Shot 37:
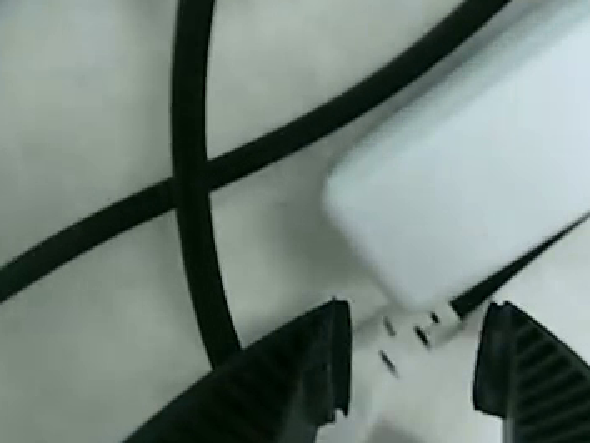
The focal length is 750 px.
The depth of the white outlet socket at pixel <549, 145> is 9.3 cm.
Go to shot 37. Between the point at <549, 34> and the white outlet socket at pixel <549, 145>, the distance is 1.4 cm.
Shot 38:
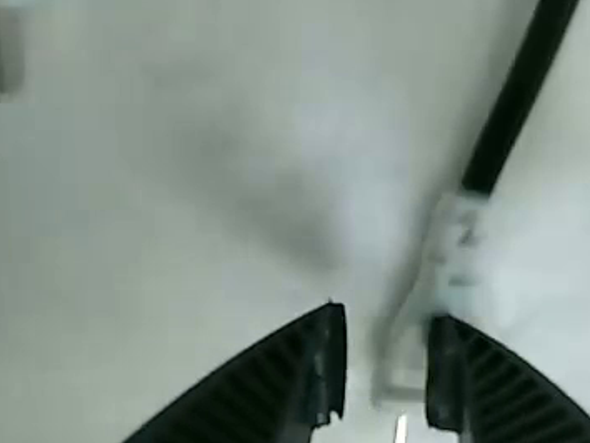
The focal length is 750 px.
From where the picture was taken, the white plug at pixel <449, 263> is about 12.5 cm away.
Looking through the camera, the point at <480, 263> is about 12.5 cm away.
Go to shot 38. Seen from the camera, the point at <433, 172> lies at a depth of 11.8 cm.
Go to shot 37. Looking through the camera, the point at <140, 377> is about 14.4 cm away.
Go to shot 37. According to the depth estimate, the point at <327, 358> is 11.8 cm from the camera.
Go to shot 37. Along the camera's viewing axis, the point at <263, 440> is 9.9 cm out.
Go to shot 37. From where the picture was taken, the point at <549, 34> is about 8.9 cm away.
